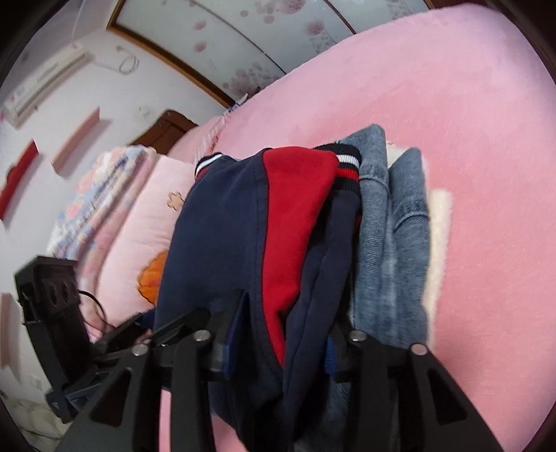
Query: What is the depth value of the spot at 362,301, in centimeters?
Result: approximately 9.6 cm
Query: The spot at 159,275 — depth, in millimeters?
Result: approximately 575 mm
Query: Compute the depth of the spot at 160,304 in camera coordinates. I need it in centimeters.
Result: approximately 14.7 cm
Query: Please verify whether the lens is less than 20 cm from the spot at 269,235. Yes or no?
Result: yes
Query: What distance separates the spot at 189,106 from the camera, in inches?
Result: approximately 59.2 in
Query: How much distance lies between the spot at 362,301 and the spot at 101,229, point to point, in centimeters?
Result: approximately 69.4 cm
